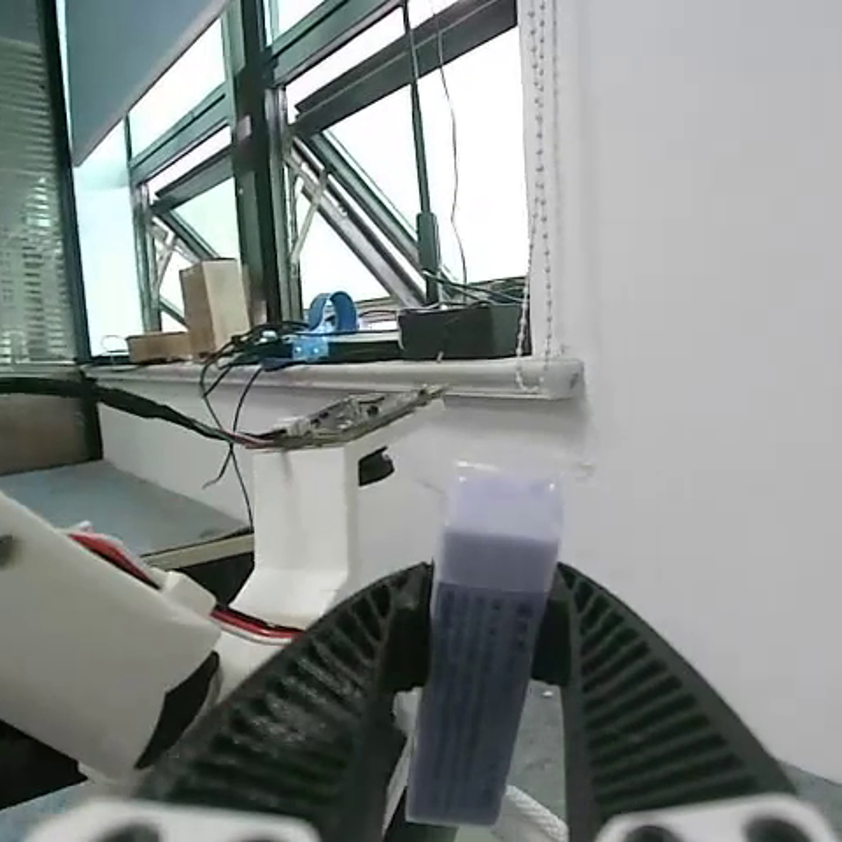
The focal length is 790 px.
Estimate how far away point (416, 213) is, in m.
1.22
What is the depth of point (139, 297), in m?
2.55
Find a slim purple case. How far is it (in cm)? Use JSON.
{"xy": [479, 702], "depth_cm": 12.7}
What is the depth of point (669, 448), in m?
0.64
